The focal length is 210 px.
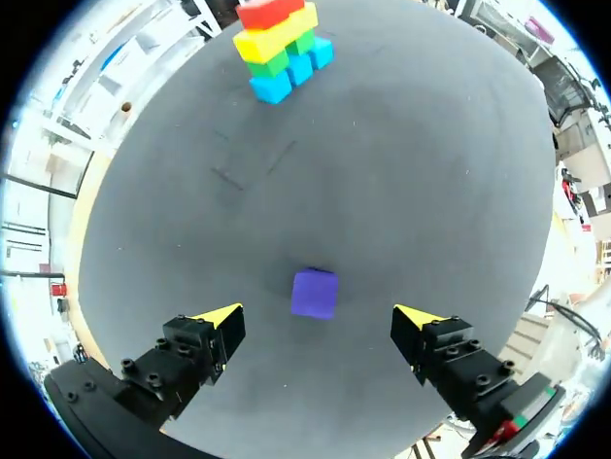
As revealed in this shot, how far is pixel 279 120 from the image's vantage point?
0.624 feet

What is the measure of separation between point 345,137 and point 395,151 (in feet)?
0.161

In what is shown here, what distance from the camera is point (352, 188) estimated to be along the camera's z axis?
0.169 metres

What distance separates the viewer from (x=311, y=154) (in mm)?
179

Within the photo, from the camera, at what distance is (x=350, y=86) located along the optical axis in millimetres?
184

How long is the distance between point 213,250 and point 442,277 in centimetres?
21.3

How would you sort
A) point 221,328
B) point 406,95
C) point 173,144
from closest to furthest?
point 221,328 < point 406,95 < point 173,144

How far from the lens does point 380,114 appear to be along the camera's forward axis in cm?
17.4

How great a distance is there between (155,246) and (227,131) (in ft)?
0.516

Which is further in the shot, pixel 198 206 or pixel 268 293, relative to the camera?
pixel 198 206

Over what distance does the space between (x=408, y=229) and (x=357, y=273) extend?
0.057 m

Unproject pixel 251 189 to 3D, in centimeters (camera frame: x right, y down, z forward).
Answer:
(-5.1, -3.8, 18.4)

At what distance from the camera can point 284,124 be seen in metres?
0.188

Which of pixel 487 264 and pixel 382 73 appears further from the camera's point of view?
pixel 382 73

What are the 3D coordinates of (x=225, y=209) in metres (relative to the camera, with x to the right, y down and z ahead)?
(-0.076, -0.019, 0.185)

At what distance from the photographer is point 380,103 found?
0.176 meters

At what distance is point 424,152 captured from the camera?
0.534 feet

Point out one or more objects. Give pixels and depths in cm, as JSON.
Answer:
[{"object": "purple cube", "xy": [314, 292], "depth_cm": 13.4}]
